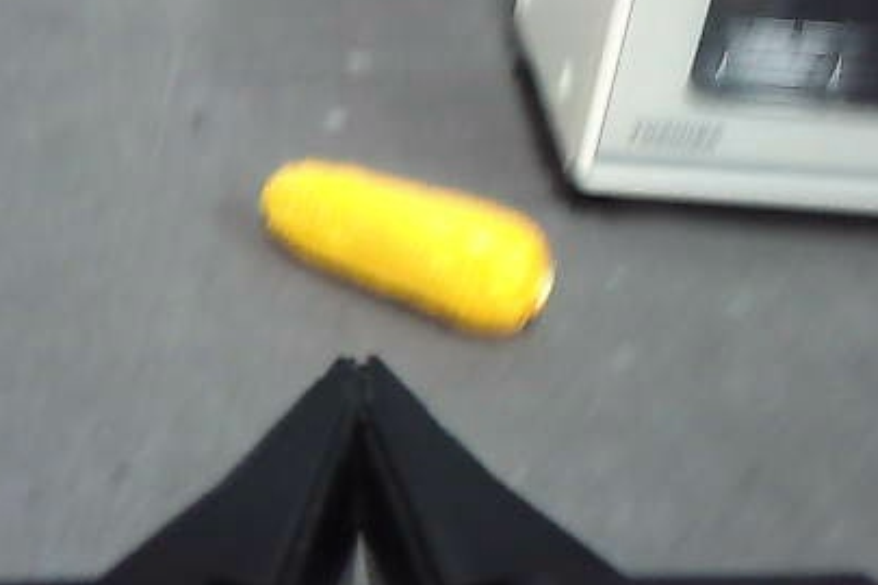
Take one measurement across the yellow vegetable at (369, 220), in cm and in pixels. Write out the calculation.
Actual size ~ 13.5 cm
Edge pixels: (268, 178), (550, 295)
Size in pixels = sqrt((550 - 268)**2 + (295 - 178)**2) = 305 px
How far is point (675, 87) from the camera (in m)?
0.431
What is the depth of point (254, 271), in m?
0.421
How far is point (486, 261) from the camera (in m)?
0.380
